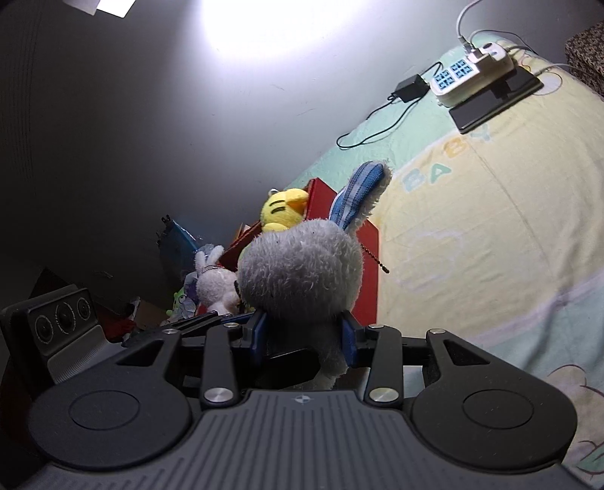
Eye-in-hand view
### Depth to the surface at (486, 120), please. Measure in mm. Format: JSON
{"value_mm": 318}

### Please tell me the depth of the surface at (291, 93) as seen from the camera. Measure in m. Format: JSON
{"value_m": 0.654}

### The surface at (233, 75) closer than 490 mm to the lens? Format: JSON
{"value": false}

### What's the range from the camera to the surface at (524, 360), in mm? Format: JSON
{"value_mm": 159}

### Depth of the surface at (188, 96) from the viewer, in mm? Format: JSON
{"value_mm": 681}

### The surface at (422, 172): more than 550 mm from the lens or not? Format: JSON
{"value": false}

